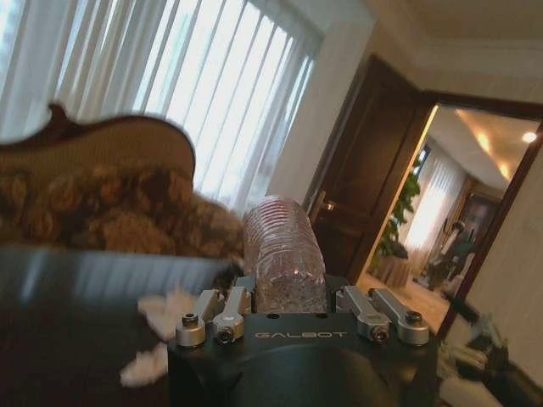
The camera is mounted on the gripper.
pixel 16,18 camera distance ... 1.77 m.
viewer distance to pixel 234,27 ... 2.61 m.
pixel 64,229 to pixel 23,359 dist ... 1.23 m.
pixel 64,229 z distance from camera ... 1.40 m.
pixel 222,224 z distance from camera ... 1.68 m.
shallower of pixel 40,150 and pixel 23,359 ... Pixel 23,359.
